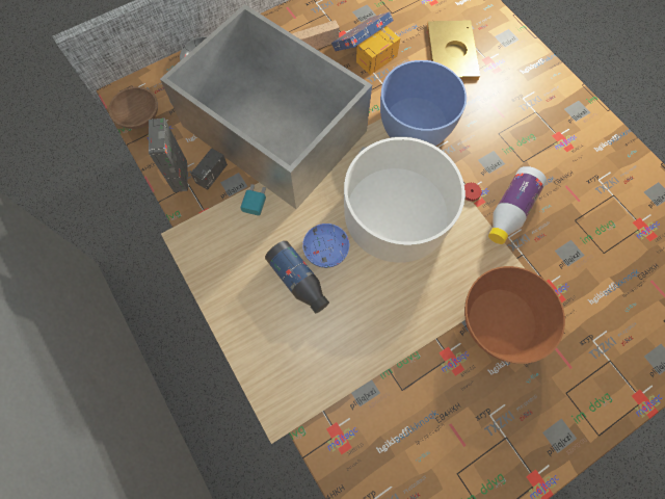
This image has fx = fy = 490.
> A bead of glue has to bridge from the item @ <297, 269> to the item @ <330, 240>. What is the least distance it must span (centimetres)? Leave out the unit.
0.8
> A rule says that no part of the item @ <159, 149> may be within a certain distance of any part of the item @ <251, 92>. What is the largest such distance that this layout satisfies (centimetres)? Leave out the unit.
5.0
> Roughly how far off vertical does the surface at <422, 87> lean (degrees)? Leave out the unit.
15
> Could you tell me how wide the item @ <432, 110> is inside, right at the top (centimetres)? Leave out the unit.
14.7
